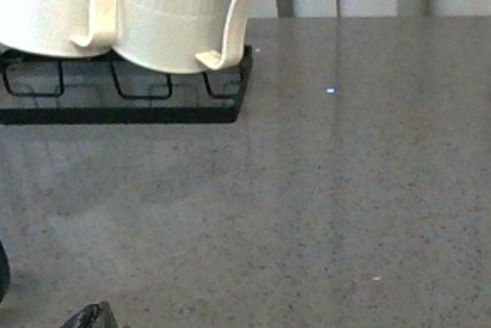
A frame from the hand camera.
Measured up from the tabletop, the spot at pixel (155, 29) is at 0.084 m.
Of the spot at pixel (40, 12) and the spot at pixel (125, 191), the spot at pixel (40, 12) is higher.
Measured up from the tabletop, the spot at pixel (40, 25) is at 0.086 m.
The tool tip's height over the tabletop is 0.161 m.
